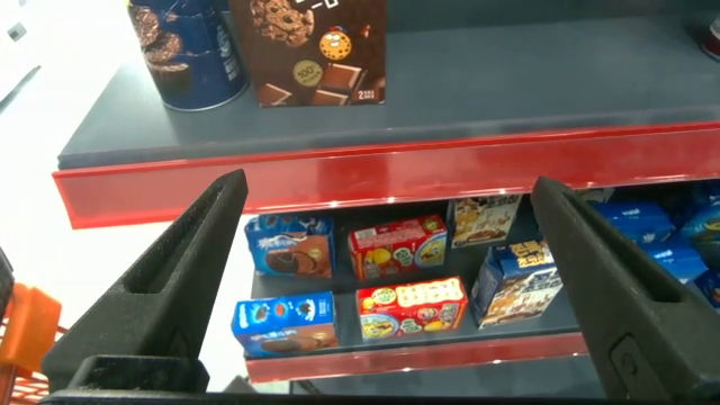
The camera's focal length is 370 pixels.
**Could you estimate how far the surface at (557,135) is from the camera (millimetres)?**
About 234 millimetres

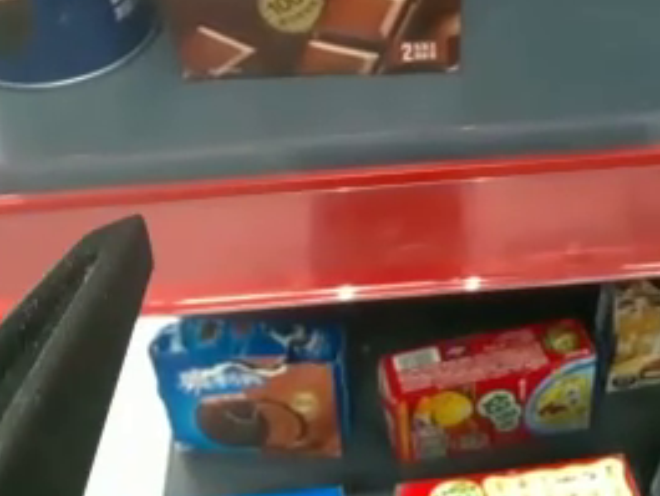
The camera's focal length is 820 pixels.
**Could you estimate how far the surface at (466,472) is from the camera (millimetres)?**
About 569 millimetres

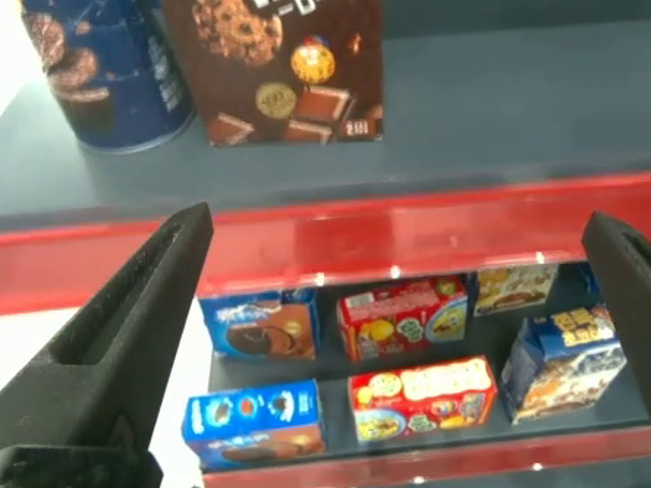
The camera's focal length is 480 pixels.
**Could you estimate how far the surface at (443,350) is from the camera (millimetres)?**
About 563 millimetres

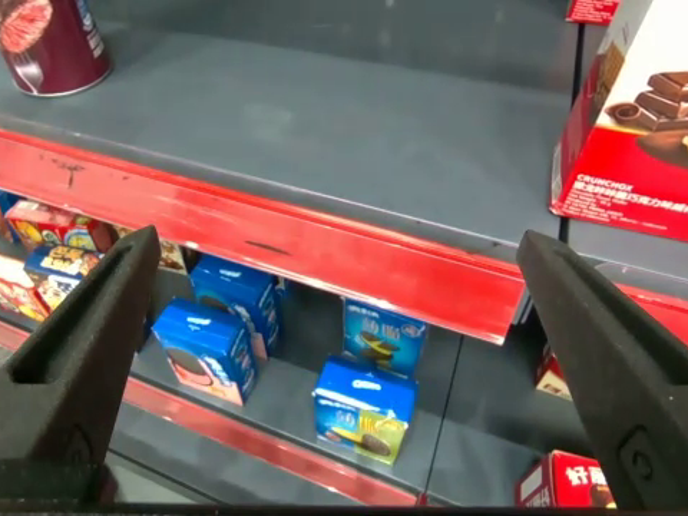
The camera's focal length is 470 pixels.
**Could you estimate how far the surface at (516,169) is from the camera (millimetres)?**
About 255 millimetres

